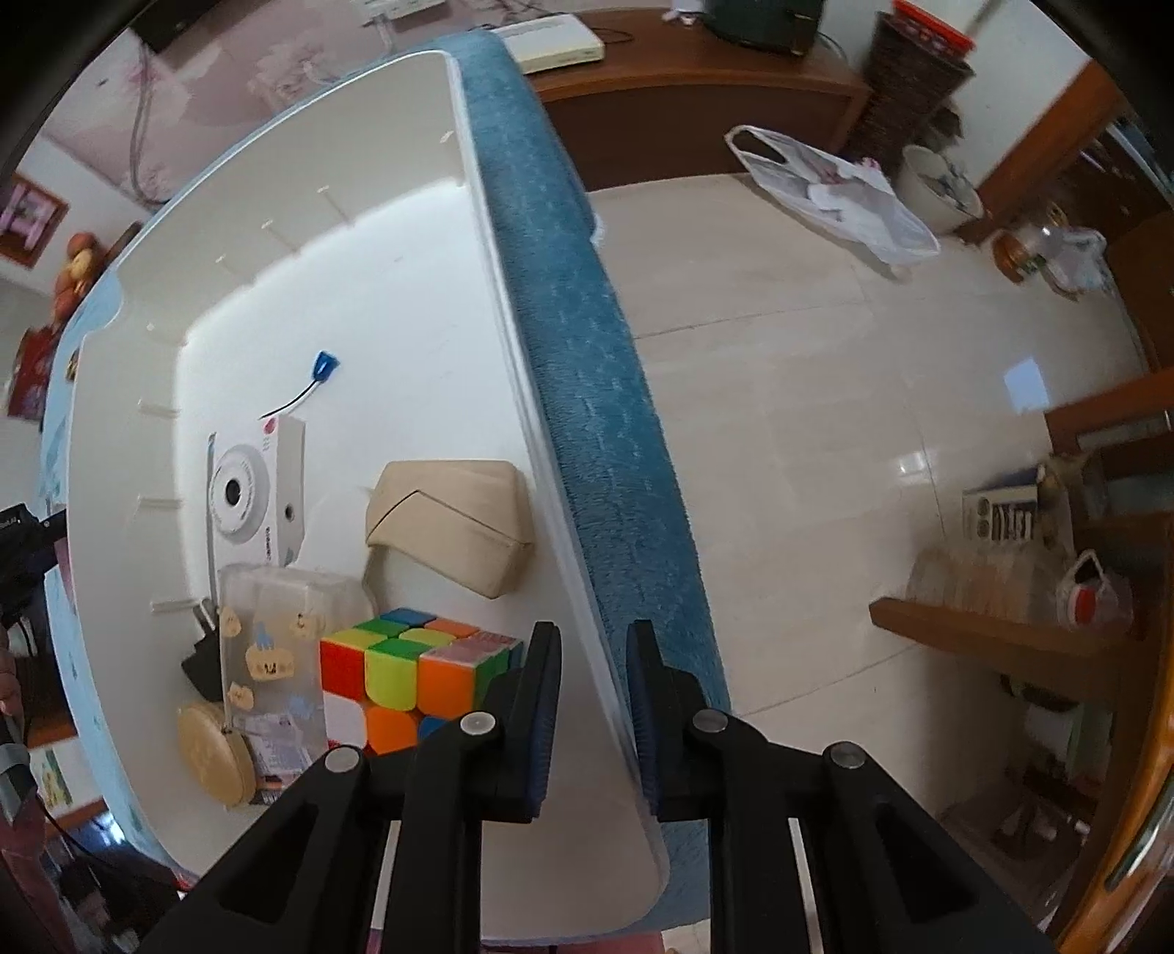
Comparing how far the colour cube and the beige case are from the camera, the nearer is the colour cube.
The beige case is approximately 4.2 centimetres in width.
